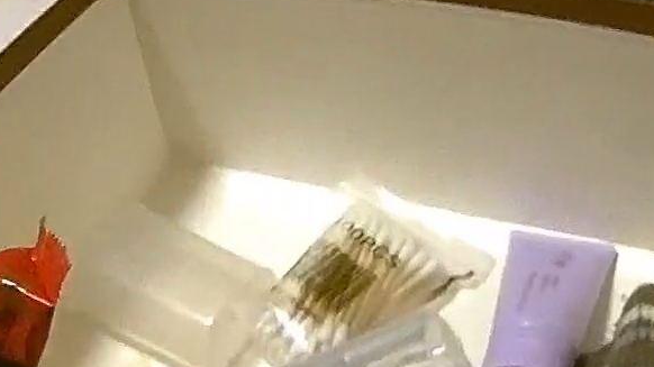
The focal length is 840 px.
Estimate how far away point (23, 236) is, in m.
0.300
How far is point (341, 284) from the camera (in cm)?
31.4
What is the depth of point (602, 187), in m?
0.330
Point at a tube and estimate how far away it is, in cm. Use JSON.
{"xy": [555, 281], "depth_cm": 31.2}
